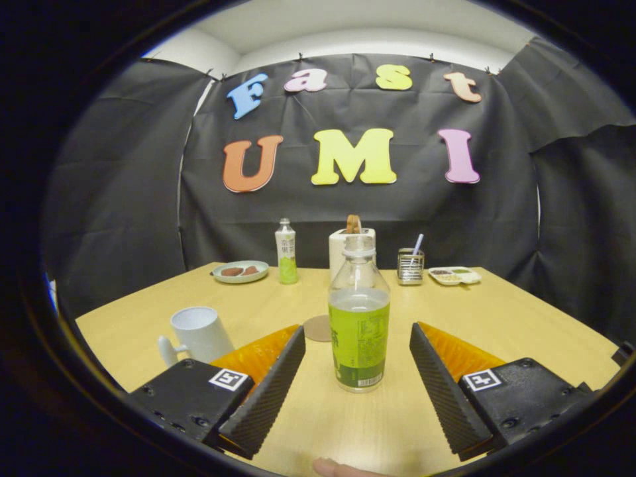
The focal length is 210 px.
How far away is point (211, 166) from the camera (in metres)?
0.94

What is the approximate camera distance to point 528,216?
0.59m

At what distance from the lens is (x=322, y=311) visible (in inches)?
17.04

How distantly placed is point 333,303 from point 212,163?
1077mm

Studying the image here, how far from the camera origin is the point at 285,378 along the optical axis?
3.82 inches

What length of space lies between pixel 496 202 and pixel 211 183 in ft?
4.33

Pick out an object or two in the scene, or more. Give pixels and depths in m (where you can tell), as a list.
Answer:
- round brown coaster (318, 327): 0.361 m
- wooden table (513, 318): 0.252 m
- metal utensil holder (411, 265): 0.546 m
- divided tray (455, 275): 0.521 m
- clear bottle (360, 318)
- white toaster (338, 251)

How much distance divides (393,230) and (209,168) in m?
0.96

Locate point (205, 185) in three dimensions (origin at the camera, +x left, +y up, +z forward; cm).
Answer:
(58.8, 30.5, 94.8)

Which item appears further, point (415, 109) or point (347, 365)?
point (415, 109)

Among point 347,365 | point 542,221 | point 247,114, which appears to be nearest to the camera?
point 347,365

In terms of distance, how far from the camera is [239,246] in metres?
0.93

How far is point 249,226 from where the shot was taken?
0.91 metres

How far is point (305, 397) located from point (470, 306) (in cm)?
39.5

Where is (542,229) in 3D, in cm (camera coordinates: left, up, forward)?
(-97.9, 5.7, 54.4)

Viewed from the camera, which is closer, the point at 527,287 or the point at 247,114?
the point at 527,287

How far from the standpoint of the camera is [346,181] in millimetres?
824

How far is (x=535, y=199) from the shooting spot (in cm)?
55.9
